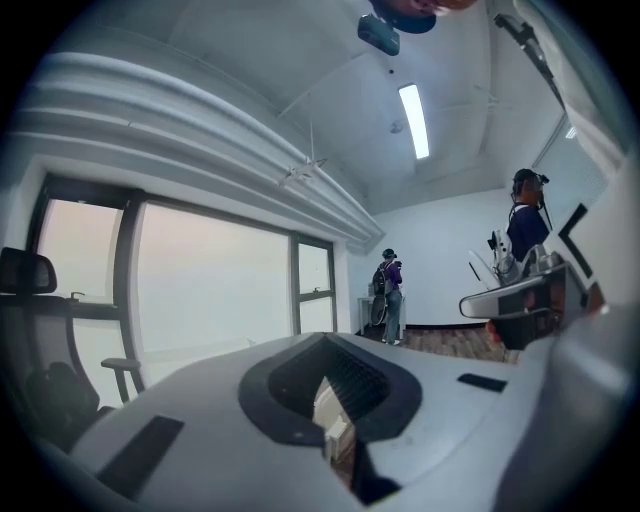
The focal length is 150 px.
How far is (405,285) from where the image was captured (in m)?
2.806

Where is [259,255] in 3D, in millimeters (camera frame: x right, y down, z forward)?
(-687, -5, 1628)

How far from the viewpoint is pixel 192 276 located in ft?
3.419

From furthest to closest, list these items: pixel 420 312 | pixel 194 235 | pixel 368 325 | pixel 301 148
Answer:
pixel 368 325 > pixel 420 312 > pixel 301 148 > pixel 194 235

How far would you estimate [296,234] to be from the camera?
203.8 cm

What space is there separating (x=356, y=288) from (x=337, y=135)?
2704mm

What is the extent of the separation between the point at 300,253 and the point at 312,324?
3.556ft

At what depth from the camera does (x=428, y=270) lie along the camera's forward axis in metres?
2.555

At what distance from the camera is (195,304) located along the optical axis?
3.357 feet

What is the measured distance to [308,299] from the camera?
2114 millimetres

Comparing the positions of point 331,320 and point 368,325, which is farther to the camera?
point 368,325

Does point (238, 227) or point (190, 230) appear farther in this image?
point (238, 227)

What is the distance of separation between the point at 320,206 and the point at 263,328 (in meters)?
1.606

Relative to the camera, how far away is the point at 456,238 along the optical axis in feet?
7.418

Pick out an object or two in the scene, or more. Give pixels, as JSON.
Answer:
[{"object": "bin", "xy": [329, 405]}]

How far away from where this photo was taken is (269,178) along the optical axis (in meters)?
1.216

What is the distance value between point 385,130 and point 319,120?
1.079 metres

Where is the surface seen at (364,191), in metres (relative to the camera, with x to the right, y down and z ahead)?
(1.098, -1.608, 3.494)
